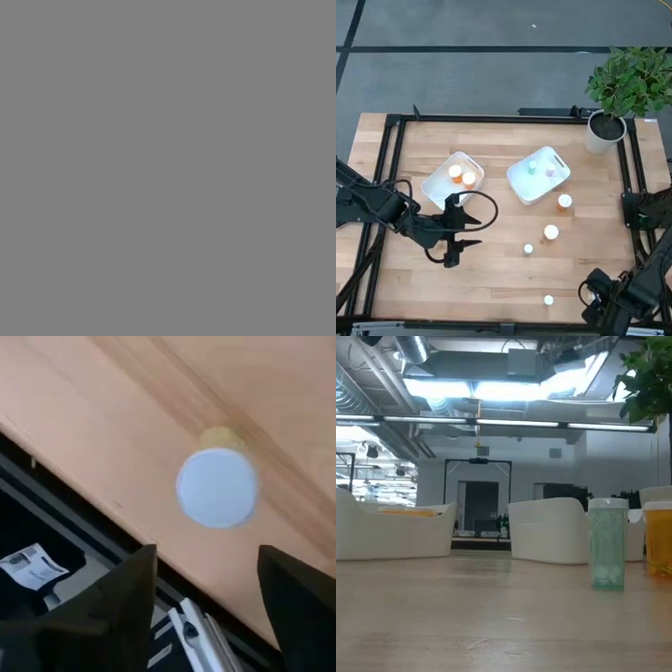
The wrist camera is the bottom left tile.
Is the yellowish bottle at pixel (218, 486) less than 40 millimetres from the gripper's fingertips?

yes

